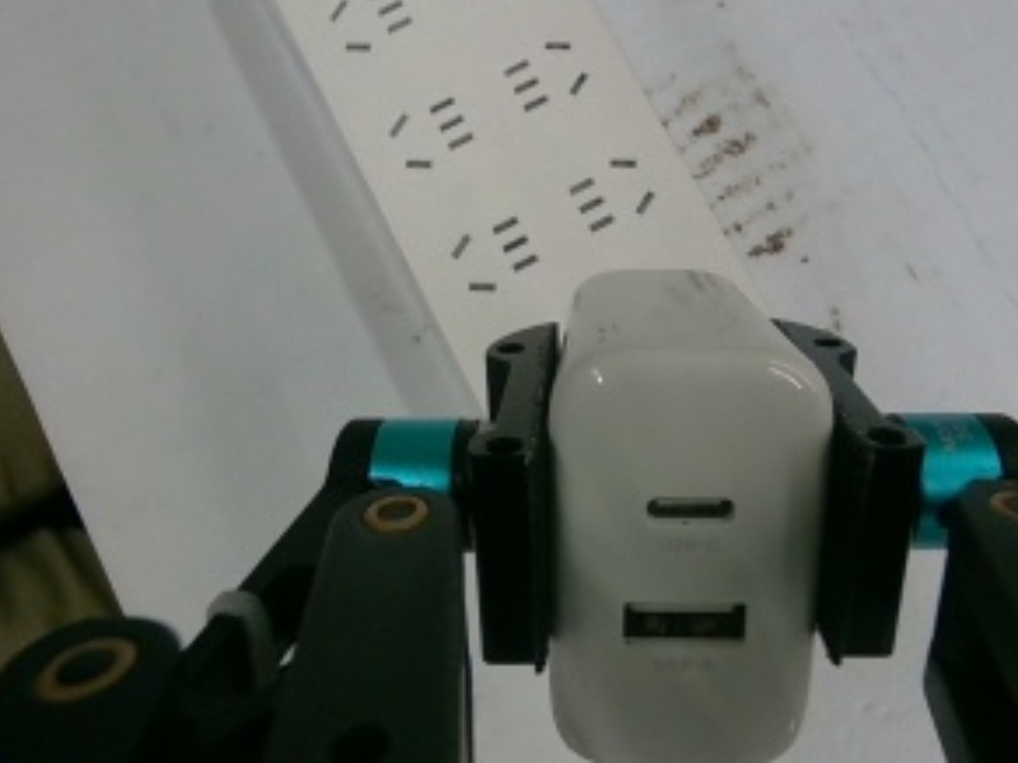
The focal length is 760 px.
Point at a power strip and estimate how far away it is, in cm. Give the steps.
Pixel: (526, 173)
Edge pixels: (366, 175), (615, 47)
Size in the image = sqrt((615 - 366)**2 + (175 - 47)**2) = 280 px
Actual size ~ 8.4 cm
Distance = focal length * actual size / size in the image = 760 * 8.4 / 280 = 22.8 cm
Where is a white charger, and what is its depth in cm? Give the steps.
Pixel: (690, 411)
Edge pixels: (557, 514), (820, 514)
Size in the image = 820 - 557 = 263 px
Actual size ~ 2.8 cm
Distance = focal length * actual size / size in the image = 760 * 2.8 / 263 = 8.1 cm
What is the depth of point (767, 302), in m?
0.248
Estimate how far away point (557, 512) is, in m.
0.082
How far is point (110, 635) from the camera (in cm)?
5.8
